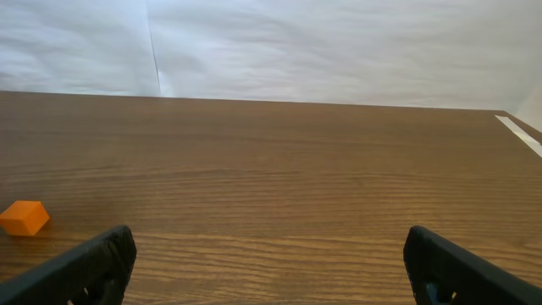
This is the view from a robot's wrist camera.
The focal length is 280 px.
the orange cube at (23, 217) ahead of fingertips along the tool axis - 11.6 cm
the orange cube at (23, 217) lateral offset from jaws - left: 26.4 cm
